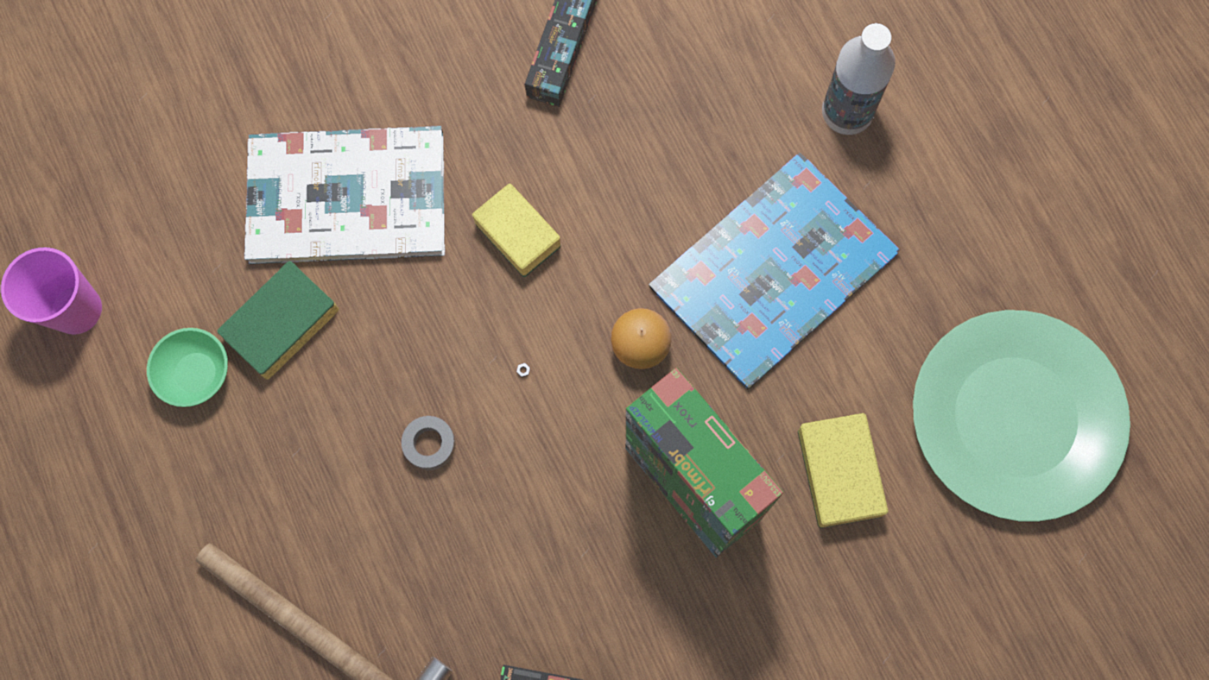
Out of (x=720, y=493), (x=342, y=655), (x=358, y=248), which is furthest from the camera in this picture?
(x=358, y=248)

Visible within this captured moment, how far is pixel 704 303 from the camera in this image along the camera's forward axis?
4.892ft

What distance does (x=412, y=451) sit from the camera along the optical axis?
1444 mm

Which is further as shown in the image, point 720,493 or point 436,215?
point 436,215

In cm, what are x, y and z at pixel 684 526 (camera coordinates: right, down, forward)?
(8.7, 20.4, 143.8)

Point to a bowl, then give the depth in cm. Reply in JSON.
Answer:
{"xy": [186, 367], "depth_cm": 148.8}

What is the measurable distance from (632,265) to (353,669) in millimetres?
540

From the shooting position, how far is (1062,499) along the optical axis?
4.669ft

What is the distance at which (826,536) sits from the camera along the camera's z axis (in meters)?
1.433

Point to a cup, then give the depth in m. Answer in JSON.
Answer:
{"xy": [50, 291], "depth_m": 1.496}

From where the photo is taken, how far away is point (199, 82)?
1.583m

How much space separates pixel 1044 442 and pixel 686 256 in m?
0.447

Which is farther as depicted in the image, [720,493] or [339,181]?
[339,181]

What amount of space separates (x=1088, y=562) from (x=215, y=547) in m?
0.944

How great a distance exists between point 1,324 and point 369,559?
0.511 metres

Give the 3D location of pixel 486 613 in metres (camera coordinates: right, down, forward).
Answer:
(-0.127, 0.295, 1.417)

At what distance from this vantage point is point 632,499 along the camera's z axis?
1.446m

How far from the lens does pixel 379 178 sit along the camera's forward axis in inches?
60.17

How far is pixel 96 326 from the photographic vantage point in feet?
4.941
